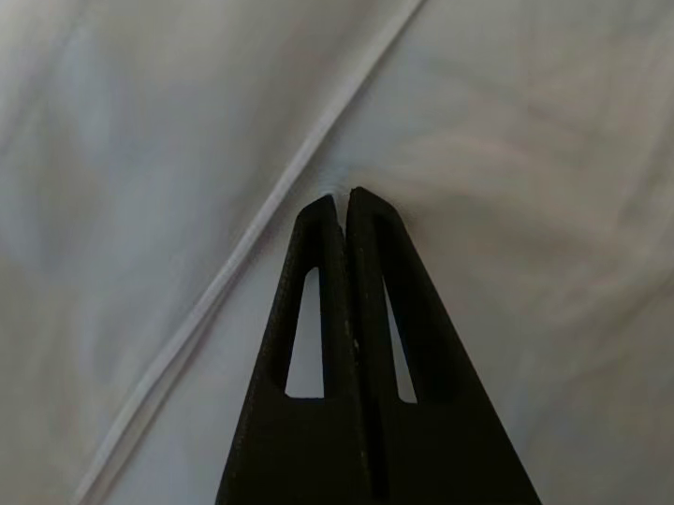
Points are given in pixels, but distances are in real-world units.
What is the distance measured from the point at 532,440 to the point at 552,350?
18 millimetres

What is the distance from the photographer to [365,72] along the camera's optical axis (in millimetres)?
112

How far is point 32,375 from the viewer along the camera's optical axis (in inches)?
4.75

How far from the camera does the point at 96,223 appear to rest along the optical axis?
113 millimetres

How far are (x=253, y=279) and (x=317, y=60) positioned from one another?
0.146ft

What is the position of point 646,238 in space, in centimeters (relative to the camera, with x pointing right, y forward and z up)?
(5.4, 11.1, 0.3)

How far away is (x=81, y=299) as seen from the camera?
11.9 cm

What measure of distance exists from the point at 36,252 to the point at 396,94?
2.95 inches

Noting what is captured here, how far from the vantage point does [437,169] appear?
11.5cm

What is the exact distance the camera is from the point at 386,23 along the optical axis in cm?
11.1

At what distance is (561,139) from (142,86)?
75 millimetres

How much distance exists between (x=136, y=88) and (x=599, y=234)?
0.283ft

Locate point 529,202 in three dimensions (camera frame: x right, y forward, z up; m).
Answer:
(0.035, 0.113, 0.009)

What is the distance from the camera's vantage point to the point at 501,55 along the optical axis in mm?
112

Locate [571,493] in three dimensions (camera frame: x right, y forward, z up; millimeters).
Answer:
(44, 119, -46)

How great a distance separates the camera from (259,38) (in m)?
0.11

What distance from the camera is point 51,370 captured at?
122mm

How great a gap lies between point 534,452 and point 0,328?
0.11 m
